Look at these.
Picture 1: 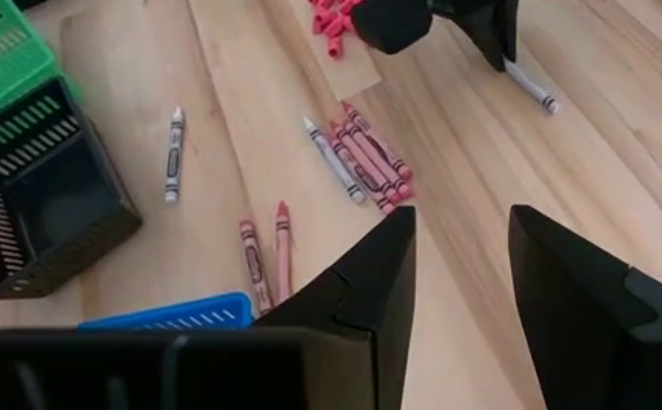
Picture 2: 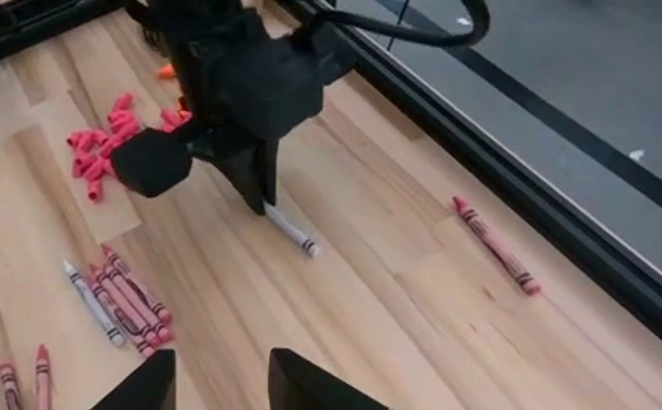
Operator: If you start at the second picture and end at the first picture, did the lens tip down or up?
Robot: Down
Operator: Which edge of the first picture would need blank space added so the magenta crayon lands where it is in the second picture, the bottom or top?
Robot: Top
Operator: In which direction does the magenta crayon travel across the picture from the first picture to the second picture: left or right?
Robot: Left
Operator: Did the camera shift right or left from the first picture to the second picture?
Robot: Right
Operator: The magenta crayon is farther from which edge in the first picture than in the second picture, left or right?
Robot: Left
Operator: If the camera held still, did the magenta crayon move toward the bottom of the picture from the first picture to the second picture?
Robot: Yes
